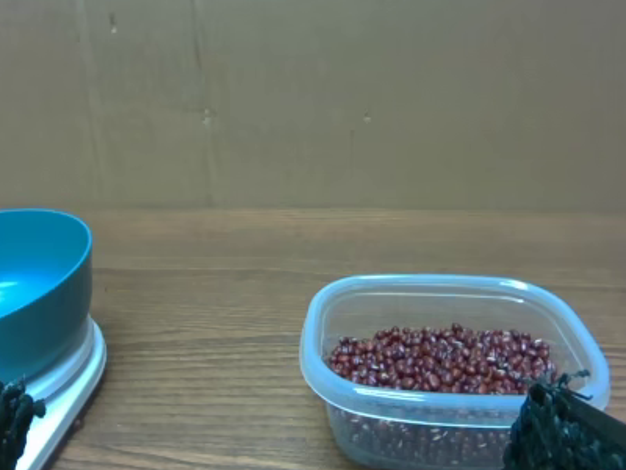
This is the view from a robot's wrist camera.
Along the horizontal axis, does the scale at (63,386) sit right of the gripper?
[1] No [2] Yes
[1]

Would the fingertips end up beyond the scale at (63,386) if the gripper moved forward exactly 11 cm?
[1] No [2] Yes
[1]

